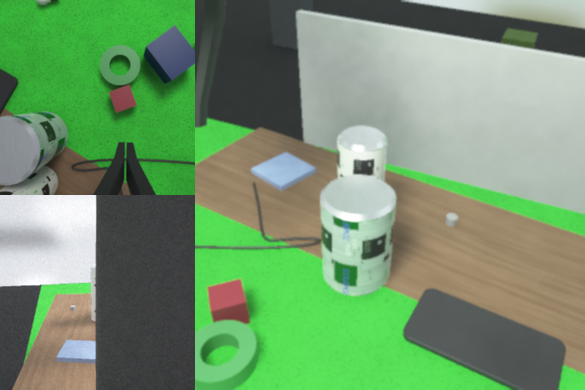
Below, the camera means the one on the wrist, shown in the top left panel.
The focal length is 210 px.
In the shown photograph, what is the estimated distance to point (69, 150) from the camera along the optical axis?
0.34 meters

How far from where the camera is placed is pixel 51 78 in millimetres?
351

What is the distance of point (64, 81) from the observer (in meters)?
0.35

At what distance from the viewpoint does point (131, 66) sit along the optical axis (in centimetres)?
31.2

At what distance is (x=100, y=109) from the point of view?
338mm

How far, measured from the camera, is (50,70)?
35.1 centimetres

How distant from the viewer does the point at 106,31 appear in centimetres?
33.8

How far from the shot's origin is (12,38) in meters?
0.36

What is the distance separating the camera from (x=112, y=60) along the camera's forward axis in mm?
332
